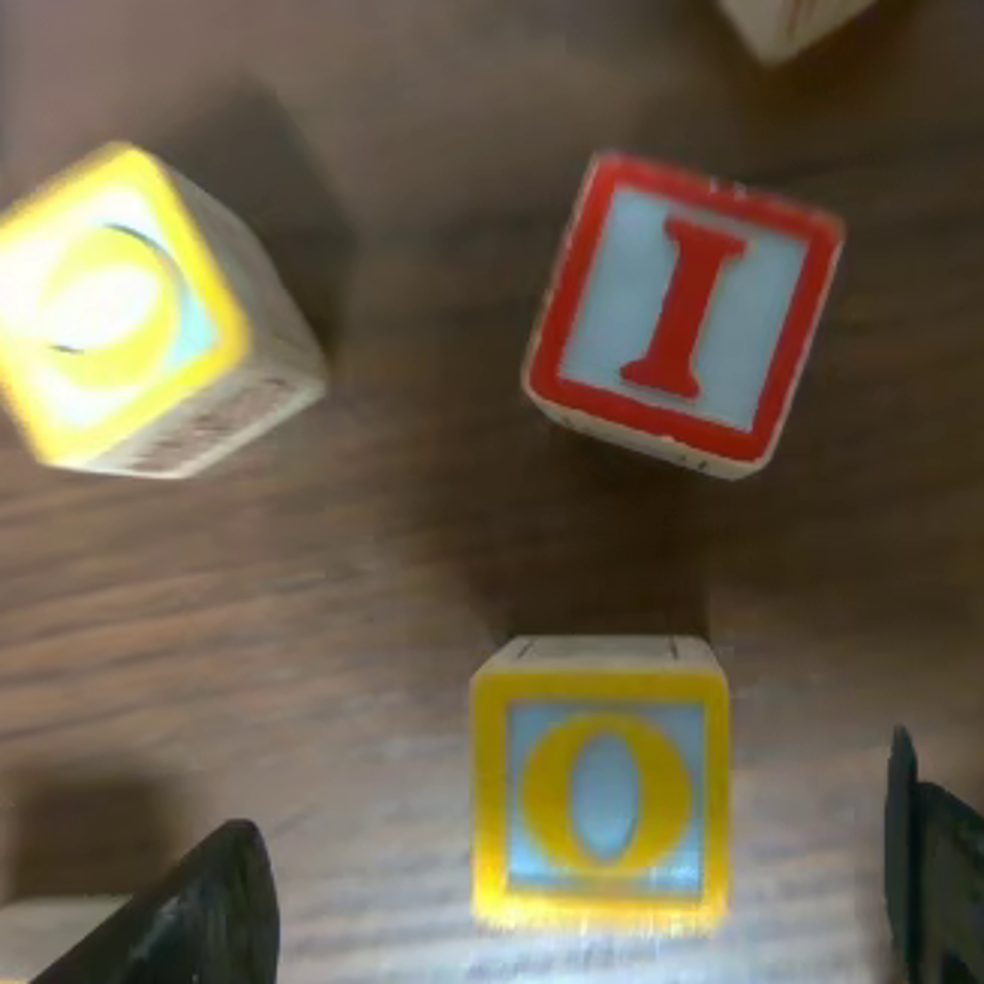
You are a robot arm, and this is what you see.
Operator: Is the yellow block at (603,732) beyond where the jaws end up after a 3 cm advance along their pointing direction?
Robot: No.
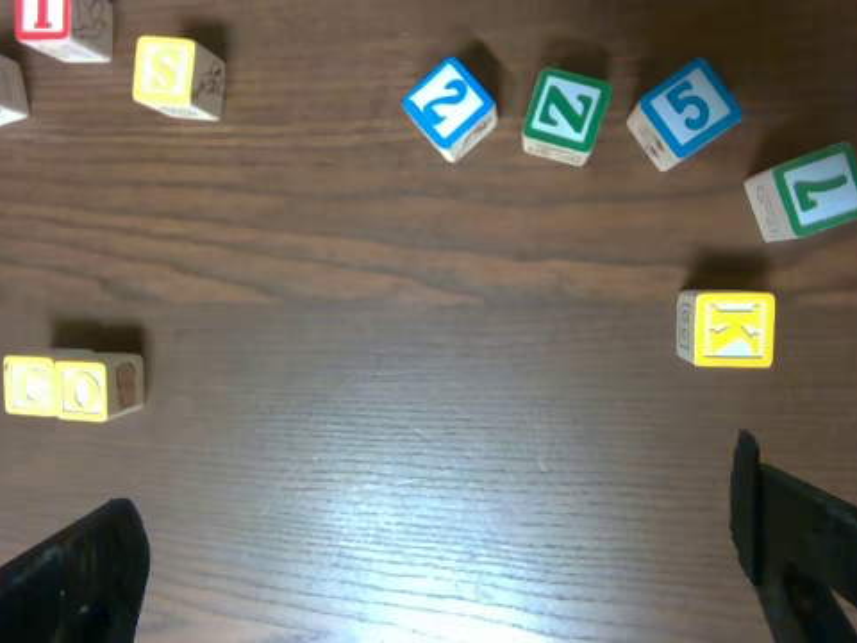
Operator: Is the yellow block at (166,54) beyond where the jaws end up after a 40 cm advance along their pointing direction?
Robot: No.
